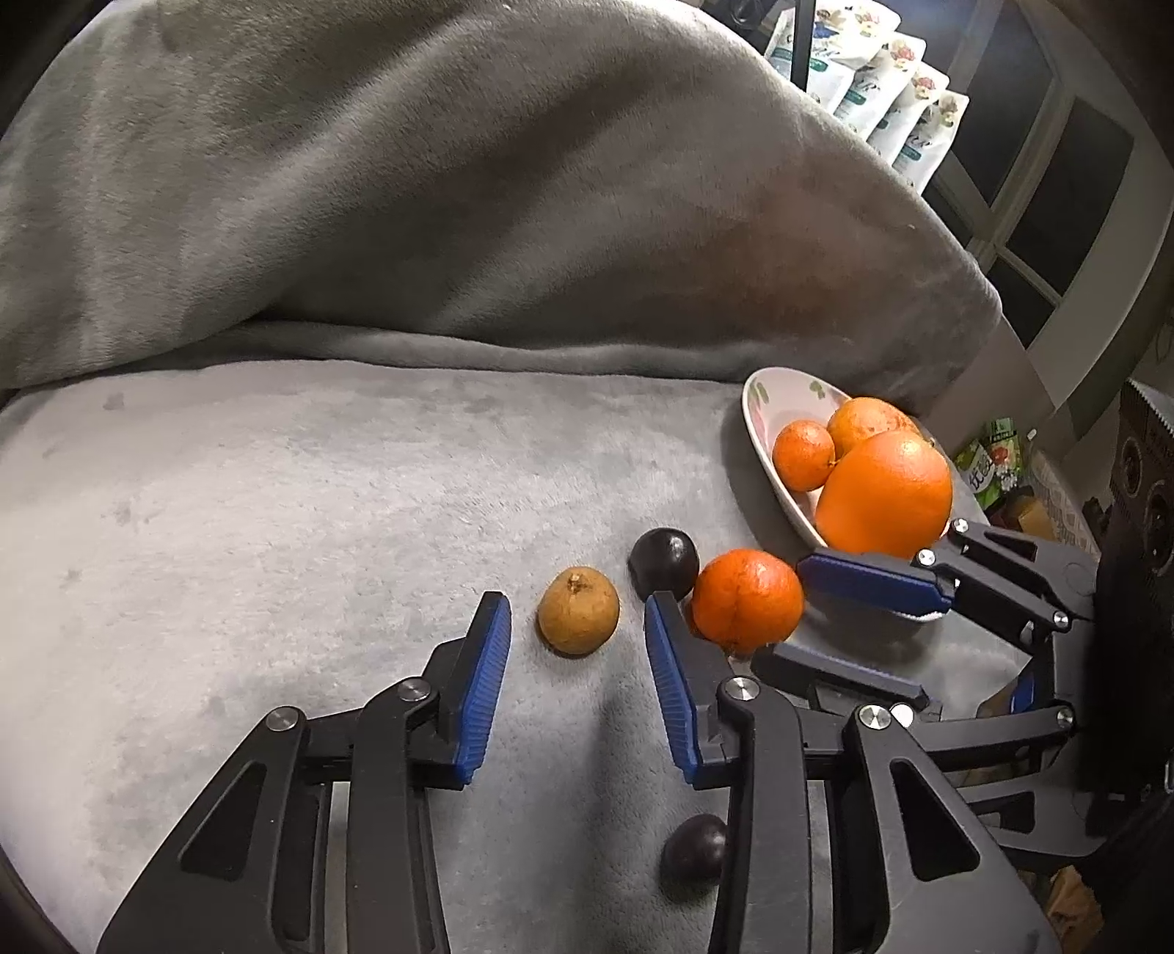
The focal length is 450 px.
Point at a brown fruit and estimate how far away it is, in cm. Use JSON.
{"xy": [578, 611], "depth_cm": 12.9}
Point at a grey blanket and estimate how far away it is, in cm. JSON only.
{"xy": [294, 478], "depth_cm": 14.0}
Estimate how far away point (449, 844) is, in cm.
8.9
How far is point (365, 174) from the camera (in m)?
0.120
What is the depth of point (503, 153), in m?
0.140
